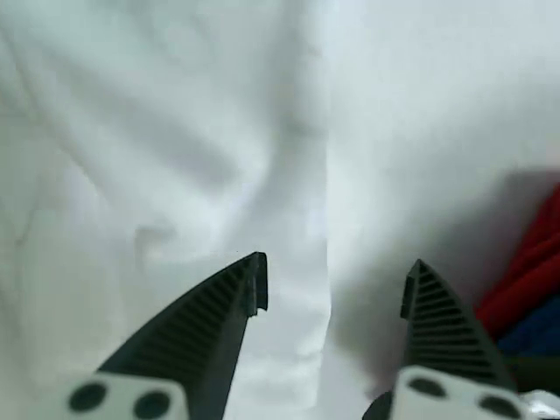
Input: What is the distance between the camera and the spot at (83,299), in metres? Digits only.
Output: 0.189
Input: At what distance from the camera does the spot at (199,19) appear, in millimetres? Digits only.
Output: 138
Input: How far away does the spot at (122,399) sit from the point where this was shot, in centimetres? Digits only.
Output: 7.1
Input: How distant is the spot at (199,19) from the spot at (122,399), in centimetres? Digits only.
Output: 12.0
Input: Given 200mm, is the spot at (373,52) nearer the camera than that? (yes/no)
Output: yes
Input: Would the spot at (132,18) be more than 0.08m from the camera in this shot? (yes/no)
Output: yes
